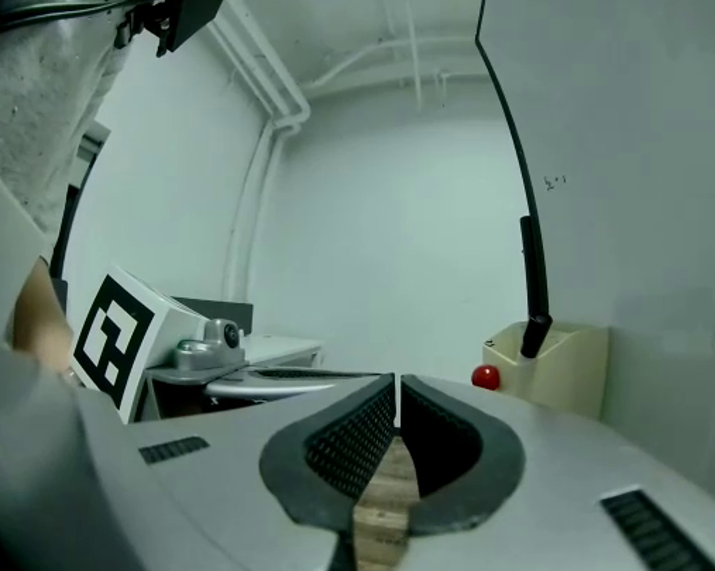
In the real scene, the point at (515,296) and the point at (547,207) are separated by 145 centimeters, point to point.
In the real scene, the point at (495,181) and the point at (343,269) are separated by 150 centimeters, point to point.
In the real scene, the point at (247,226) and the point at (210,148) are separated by 72 centimeters, point to point.
